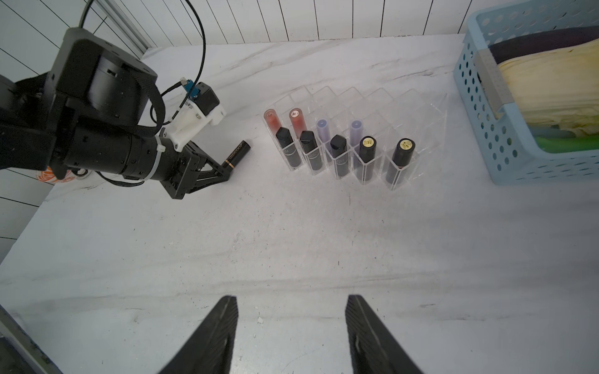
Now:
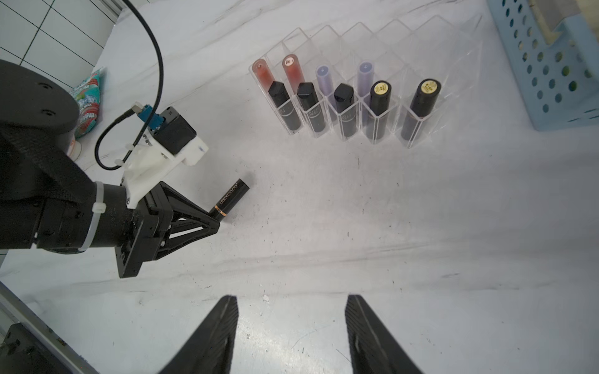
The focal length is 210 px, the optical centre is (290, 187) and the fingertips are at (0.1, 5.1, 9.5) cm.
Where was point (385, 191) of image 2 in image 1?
[371, 226]
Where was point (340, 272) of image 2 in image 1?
[330, 298]
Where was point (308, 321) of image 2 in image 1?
[298, 345]
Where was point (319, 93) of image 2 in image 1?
[318, 140]
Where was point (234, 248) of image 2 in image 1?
[233, 271]
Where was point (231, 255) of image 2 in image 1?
[230, 277]
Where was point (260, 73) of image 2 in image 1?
[270, 120]
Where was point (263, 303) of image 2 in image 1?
[257, 325]
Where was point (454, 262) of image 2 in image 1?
[430, 293]
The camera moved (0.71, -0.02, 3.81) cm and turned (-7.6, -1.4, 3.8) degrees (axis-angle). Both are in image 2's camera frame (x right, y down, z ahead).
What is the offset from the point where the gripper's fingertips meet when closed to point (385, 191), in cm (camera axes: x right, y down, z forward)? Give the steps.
Match in image 1: (371, 226)
Lens distortion: small
With the camera's turn undone = (371, 226) rotated by (7.6, 1.4, -3.8) degrees = (377, 192)
Shift in x = 377 − 385 = -8 px, too small to triangulate
Estimated depth ≈ 25.7 cm
Right of the camera = (x − centre x) × depth ÷ focal length = (385 − 290) × 25.7 ÷ 210 = 11.6 cm
Down from the camera = (y − centre y) × depth ÷ focal length = (191 − 187) × 25.7 ÷ 210 = 0.5 cm
From the fingertips = (right, down, depth) − fingertips = (11.6, 0.5, 25.7) − (0.1, 5.1, 9.5) = (11.5, -4.6, 16.2) cm
Between the fingers? no
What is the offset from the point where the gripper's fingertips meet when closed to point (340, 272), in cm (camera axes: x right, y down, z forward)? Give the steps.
Match in image 1: (330, 298)
Lens distortion: small, but non-square pixels can throw off triangulation
Estimated depth ≈ 25.0 cm
Right of the camera ≈ 5.9 cm
Down from the camera ≈ 9.6 cm
From the fingertips = (right, down, depth) − fingertips = (5.9, 9.6, 25.0) − (0.1, 5.1, 9.5) = (5.8, 4.5, 15.5) cm
Between the fingers? no
